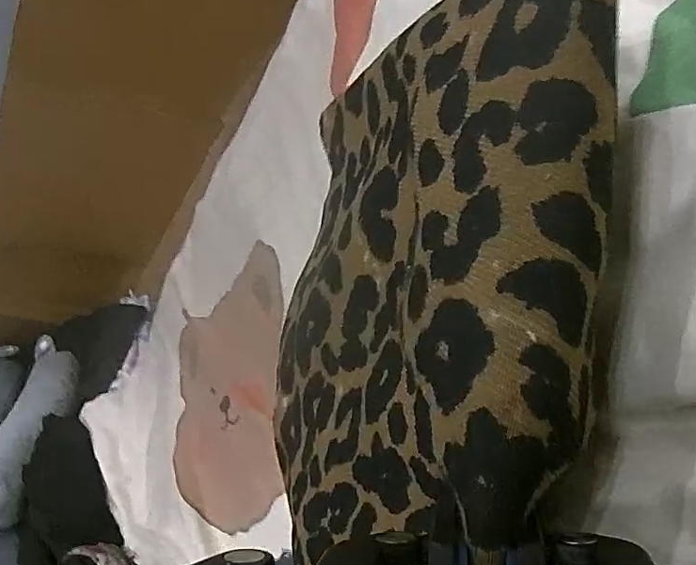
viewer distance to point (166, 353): 617 mm.
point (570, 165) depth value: 114 mm.
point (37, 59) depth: 548 mm.
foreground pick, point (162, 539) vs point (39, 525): Point (162, 539).
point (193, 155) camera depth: 680 mm.
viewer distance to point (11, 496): 748 mm.
